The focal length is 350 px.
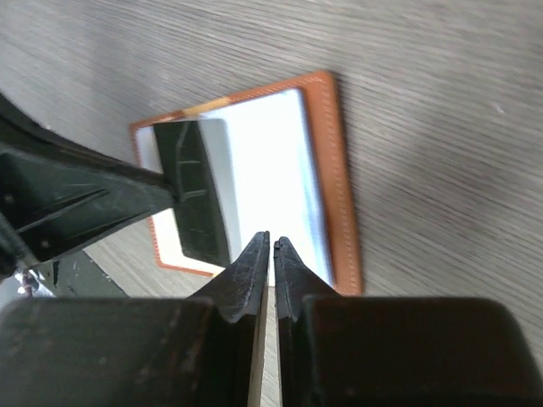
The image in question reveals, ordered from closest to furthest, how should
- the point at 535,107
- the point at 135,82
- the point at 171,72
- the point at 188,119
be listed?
1. the point at 535,107
2. the point at 188,119
3. the point at 171,72
4. the point at 135,82

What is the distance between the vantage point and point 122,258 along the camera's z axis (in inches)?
11.81

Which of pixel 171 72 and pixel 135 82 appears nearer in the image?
pixel 171 72

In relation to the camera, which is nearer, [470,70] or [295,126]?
[470,70]

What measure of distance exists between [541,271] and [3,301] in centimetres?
70.1

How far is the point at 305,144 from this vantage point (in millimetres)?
150

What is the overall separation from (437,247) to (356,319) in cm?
11.8

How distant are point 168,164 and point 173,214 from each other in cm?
3.2

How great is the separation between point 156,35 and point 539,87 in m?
0.193

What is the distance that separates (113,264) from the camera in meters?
0.312

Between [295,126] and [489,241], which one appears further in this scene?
[295,126]

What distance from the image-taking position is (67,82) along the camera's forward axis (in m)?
0.284

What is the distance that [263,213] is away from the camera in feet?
0.574

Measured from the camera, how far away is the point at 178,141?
0.193 m

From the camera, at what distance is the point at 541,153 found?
10.9 centimetres

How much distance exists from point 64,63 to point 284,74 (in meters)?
0.216

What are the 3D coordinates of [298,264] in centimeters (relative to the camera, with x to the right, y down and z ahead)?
(0.8, 1.8, 10.7)

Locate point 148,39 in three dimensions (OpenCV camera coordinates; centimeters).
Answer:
(-7.5, -10.0, 21.2)

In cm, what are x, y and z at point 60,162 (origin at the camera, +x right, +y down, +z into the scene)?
(-10.6, -2.1, 17.6)

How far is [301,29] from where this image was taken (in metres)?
0.149

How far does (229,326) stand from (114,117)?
0.817 feet

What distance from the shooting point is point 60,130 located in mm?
312

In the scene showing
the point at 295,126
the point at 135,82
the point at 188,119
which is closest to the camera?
the point at 295,126
